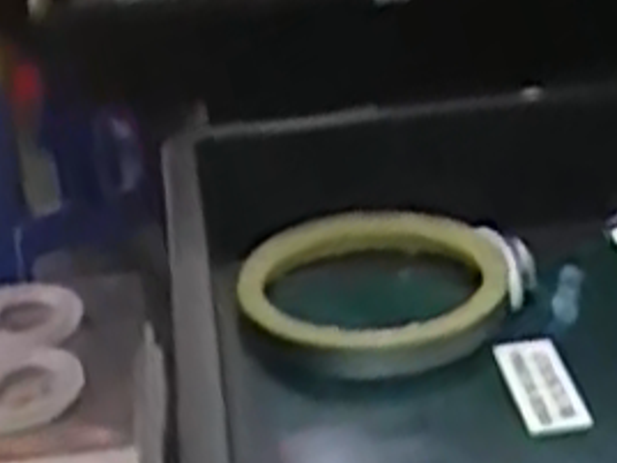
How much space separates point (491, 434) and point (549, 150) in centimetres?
17.1

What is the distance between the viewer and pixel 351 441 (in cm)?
57.2

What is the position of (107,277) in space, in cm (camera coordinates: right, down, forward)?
(-23.1, 5.3, 165.2)

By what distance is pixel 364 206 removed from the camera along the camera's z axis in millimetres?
700

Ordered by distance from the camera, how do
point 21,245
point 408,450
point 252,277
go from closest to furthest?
point 408,450 < point 252,277 < point 21,245

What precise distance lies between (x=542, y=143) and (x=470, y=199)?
0.045 m

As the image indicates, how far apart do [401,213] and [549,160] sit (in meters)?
0.077

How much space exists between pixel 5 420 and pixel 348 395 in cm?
89.9

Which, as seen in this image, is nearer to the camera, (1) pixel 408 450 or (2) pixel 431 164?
(1) pixel 408 450

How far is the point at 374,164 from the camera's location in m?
0.682

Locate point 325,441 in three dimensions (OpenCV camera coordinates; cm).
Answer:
(0.7, 8.5, 57.7)

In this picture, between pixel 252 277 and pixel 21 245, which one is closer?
pixel 252 277

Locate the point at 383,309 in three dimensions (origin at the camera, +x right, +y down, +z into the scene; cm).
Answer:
(3.5, 3.6, 65.7)

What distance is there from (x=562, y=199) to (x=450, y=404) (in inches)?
6.02

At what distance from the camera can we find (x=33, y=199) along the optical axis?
204.2 centimetres

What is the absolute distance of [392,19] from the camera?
2.960 ft

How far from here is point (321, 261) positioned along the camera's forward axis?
694 mm

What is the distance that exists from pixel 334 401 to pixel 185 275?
0.088 m

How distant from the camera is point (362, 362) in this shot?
60.7 cm

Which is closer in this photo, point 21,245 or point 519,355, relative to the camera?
point 519,355

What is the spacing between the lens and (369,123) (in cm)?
67.9

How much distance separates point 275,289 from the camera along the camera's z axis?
2.229ft

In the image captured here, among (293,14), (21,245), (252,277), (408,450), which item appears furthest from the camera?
(21,245)
